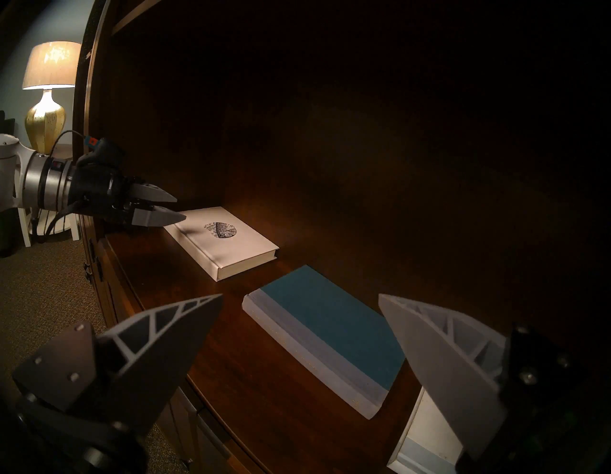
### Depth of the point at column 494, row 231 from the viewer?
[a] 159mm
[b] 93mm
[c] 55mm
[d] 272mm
d

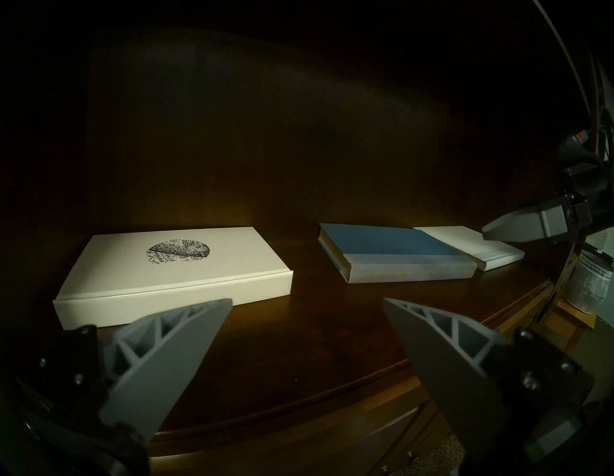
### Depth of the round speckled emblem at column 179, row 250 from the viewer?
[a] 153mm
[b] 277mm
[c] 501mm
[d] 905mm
b

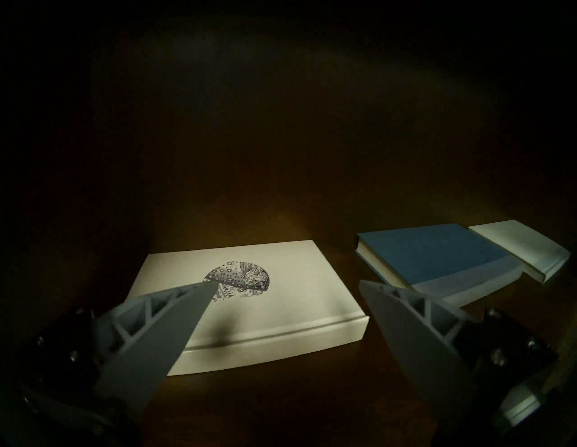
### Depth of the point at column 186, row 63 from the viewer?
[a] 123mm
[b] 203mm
b

